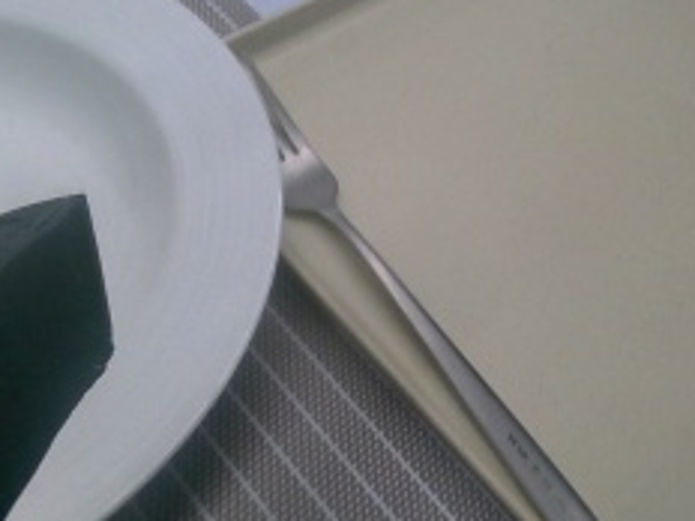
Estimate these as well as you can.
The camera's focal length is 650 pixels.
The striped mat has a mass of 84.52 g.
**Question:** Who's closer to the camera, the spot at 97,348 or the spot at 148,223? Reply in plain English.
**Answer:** The spot at 97,348 is nearer the lens.

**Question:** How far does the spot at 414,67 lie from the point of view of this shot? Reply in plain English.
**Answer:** It's 10.2 inches away.

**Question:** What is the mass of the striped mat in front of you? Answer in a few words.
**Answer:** 84.52 g

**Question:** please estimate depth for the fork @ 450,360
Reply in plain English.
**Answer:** Maybe 7.7 inches.

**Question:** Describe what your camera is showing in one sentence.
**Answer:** A metal fork lies on a beige tray beside a white plate, with a grey striped mat underneath and a dark angular shape at the left edge.

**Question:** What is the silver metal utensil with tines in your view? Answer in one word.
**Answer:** Fork

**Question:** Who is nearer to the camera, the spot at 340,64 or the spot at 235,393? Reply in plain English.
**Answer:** The spot at 235,393, it seems.

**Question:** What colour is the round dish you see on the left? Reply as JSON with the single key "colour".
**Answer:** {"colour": "white"}

